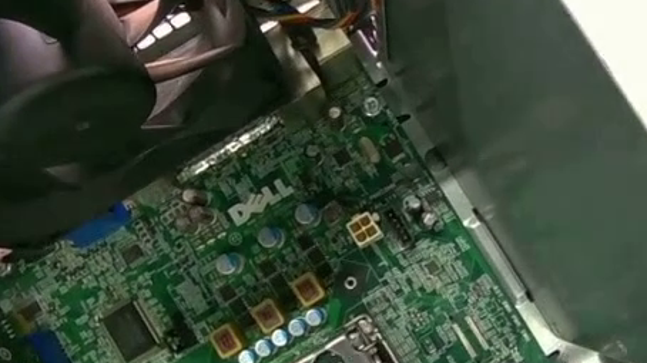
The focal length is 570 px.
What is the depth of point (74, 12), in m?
0.11
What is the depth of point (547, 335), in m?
0.23
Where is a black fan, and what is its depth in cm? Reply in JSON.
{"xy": [64, 117], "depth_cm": 12.1}
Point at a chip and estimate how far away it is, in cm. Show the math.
Position in the image: (128, 328)
Edges: (117, 309), (143, 355)
Apparent span = √((143 - 117)² + (355 - 309)²) = 53 px
Real span ≈ 2.1 cm
Depth = focal length · real span / apparent span = 570 · 2.1 / 53 = 22.6 cm
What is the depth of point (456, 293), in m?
0.22
